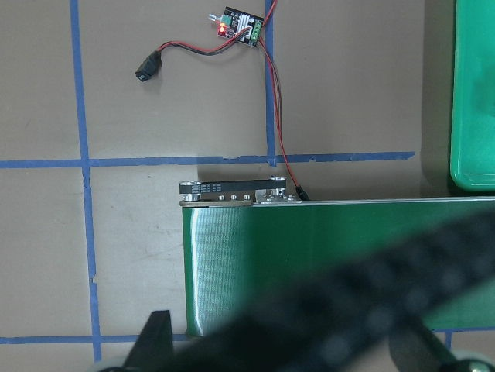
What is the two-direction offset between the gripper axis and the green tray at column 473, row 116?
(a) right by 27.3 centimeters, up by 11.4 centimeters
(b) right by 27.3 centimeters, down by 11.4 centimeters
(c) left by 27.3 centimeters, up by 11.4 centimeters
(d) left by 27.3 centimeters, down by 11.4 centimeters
a
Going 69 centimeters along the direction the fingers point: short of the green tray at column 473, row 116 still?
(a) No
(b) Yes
a
